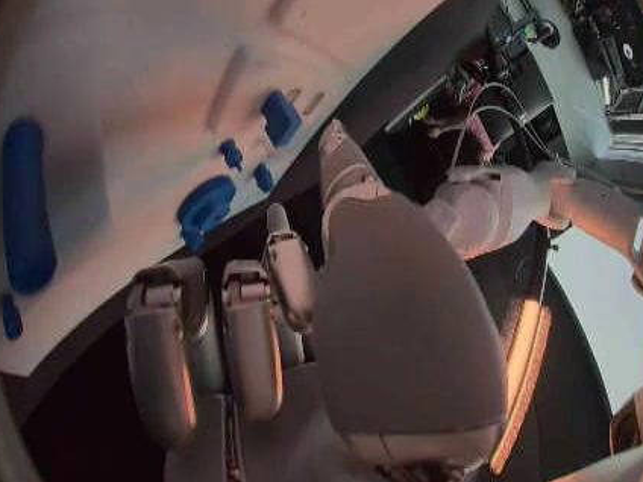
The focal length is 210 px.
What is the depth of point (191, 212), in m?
0.15
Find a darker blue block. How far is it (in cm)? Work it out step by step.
Location: (279, 115)
Edges: (265, 125), (297, 109)
Size in the image = sqrt((297 - 265)^2 + (125 - 109)^2) = 36 px
Real size: about 2.2 cm
Distance from the camera = focal length * real size / size in the image = 210 * 2.2 / 36 = 12.8 cm
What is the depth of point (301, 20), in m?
0.08
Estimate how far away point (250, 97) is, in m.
0.11
